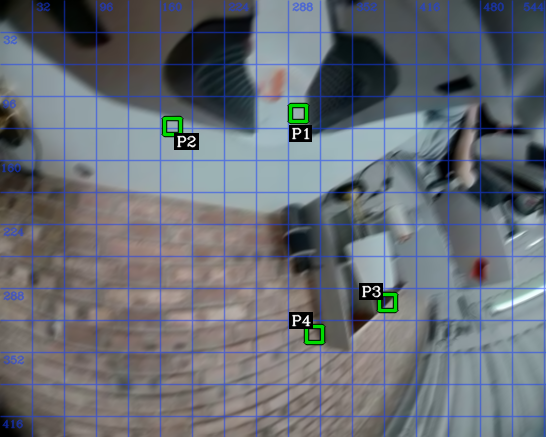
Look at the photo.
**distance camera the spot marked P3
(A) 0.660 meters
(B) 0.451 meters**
A

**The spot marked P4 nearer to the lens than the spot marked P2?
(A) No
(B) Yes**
A

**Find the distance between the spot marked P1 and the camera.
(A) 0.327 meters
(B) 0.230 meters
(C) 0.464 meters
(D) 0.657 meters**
B

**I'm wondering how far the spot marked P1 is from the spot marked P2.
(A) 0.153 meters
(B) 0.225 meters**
B

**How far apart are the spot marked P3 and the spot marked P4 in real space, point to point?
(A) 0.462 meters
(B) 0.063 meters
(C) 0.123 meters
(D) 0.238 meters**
A

